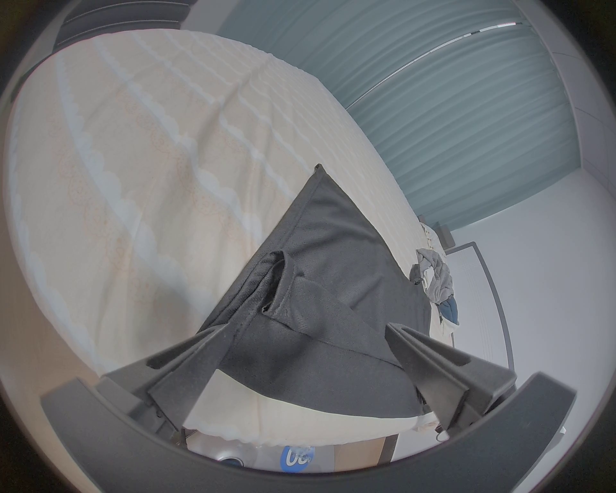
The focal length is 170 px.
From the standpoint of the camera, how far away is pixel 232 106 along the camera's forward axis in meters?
0.176

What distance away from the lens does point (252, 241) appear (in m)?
0.139

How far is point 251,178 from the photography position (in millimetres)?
161

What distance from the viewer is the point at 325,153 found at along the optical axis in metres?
0.319

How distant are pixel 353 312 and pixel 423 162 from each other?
167.1 centimetres

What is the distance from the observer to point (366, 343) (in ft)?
0.588

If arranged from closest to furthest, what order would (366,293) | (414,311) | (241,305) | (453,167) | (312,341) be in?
(241,305) < (312,341) < (366,293) < (414,311) < (453,167)

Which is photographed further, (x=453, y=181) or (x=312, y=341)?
(x=453, y=181)

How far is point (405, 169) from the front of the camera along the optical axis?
1331 millimetres

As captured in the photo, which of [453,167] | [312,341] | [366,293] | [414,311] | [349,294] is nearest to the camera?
[312,341]

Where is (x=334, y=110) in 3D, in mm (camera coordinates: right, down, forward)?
(127, -633, 641)

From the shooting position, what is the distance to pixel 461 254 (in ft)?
4.217

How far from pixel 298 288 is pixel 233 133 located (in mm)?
188

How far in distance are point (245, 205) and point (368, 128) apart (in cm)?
153.8

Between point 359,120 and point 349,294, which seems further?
point 359,120

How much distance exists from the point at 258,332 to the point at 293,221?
0.369 feet

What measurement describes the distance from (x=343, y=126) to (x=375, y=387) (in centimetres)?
78.9

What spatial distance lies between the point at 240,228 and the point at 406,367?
148 millimetres

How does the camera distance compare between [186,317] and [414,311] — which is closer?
[186,317]

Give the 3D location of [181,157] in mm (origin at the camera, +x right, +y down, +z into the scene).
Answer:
(-103, -73, 107)

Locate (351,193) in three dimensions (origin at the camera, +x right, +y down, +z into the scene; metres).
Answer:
(0.091, -0.110, 0.332)

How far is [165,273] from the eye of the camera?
8.4cm

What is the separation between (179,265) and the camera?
92 millimetres
